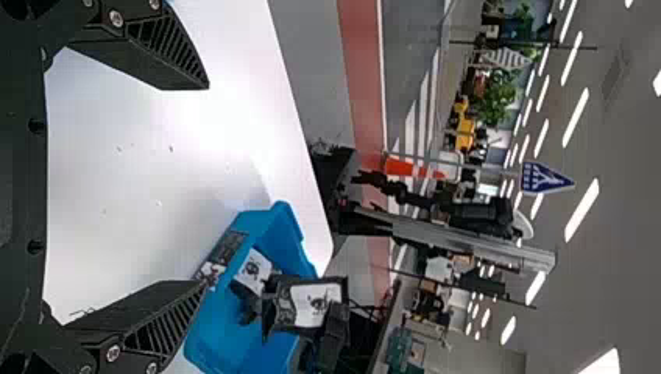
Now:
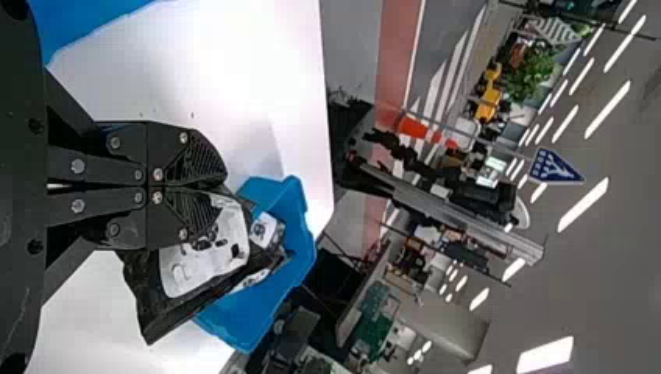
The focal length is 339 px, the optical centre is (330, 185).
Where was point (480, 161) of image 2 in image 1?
[472, 189]
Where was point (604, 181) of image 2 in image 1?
[594, 183]
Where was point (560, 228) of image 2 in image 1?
[567, 237]
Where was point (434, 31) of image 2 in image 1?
[397, 77]
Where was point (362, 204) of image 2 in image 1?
[365, 251]
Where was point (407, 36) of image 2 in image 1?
[373, 84]
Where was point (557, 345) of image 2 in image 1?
[606, 360]
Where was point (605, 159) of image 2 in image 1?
[588, 161]
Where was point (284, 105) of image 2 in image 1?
[262, 137]
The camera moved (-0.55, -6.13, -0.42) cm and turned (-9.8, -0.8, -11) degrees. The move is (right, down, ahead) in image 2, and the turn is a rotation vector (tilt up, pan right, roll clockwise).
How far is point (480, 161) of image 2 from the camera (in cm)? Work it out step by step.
In image 1: (472, 189)
Lens distortion: small
With the camera's turn undone = (472, 189) rotated by (9.8, 0.8, 11) degrees = (481, 159)
Disparity in y = 159 - 161 = -2 px, too small to triangulate
Depth by eye ≈ 1070.0 cm
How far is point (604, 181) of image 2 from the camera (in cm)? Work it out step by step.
In image 1: (594, 183)
Lens distortion: small
With the camera's turn undone = (594, 183) rotated by (9.8, 0.8, 11) degrees = (603, 176)
Disparity in y = 176 - 181 = -5 px, too small to triangulate
Depth by eye ≈ 467.3 cm
